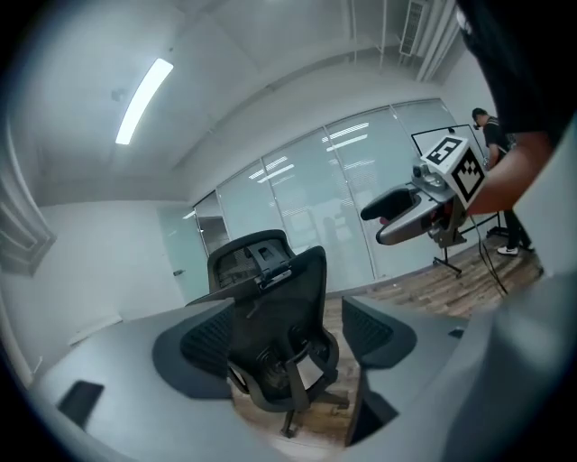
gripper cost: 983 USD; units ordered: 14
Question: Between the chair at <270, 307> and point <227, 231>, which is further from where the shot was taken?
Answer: point <227, 231>

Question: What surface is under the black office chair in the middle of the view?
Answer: The chair is on a wood-look plank floor.

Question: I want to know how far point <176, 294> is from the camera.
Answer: 1.78 m

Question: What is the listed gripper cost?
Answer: 983 USD

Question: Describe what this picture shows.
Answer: A fisheye view from a gripper shows a white office room with black mesh chairs, frosted glass panels, a second hand-held gripper on the right and a person standing in the background.

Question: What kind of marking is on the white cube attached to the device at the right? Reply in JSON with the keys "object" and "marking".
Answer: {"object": "white cube", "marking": "black and white square fiducial markers"}

